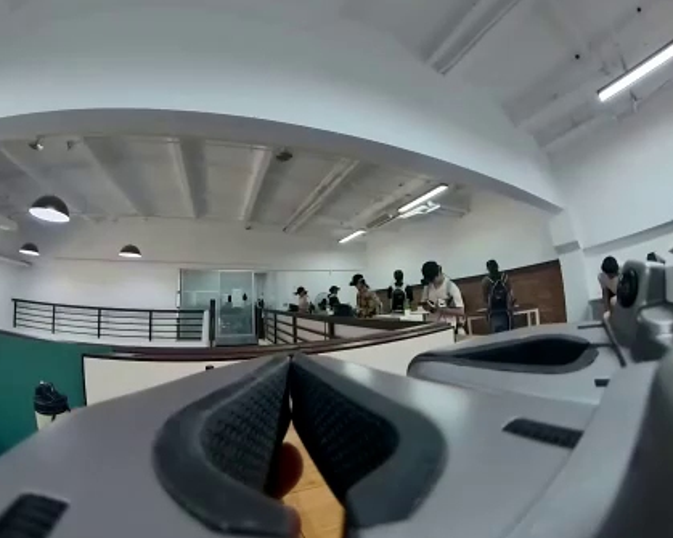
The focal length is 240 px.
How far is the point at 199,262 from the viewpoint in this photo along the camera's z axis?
5.55 metres

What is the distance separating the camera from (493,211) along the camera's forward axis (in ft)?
15.72

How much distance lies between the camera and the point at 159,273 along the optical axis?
5.23m

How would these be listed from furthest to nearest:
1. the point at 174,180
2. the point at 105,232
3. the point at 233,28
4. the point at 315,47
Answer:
the point at 105,232, the point at 174,180, the point at 315,47, the point at 233,28

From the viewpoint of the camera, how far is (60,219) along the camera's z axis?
172.4 centimetres

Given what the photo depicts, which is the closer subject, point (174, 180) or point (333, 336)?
point (333, 336)

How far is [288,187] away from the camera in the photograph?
196.02 inches

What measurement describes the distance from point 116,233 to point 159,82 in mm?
6001

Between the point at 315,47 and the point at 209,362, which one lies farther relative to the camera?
the point at 315,47

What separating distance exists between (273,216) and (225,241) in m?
1.48

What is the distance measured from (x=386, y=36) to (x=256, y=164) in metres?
3.04

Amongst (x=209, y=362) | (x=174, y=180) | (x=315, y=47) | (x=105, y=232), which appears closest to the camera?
(x=209, y=362)

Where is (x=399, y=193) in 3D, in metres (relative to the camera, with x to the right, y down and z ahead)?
(1.395, -1.605, 5.149)

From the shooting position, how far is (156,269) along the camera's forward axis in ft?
17.04

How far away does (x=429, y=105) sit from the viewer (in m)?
1.93

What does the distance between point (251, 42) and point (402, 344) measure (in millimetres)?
2154

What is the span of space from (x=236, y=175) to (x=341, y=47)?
11.458 feet

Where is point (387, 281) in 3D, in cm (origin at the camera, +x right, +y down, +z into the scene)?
(139.5, 35.6, 670.2)

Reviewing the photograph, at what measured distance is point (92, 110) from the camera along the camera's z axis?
693mm

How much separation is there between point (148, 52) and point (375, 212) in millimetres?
5383

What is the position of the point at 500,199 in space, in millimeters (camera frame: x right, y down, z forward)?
(3474, -1329, 4663)

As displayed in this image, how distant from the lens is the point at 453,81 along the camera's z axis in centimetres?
228.6

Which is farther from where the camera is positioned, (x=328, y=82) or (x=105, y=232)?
(x=105, y=232)
